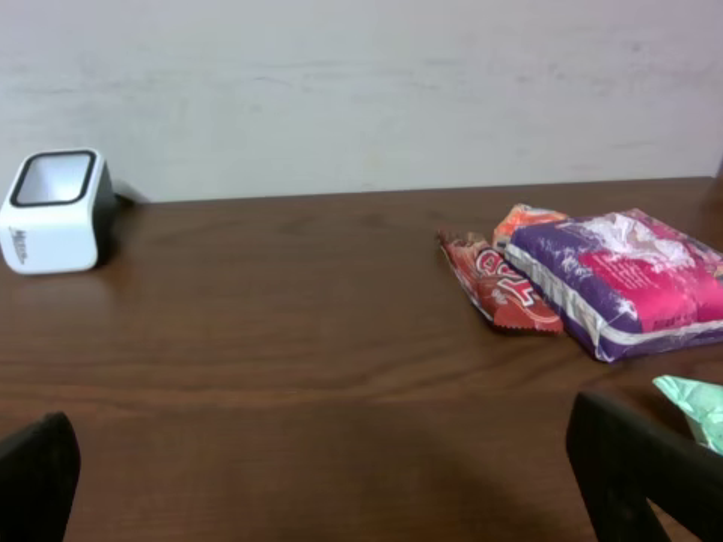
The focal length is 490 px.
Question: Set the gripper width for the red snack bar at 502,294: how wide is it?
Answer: 4.0 centimetres

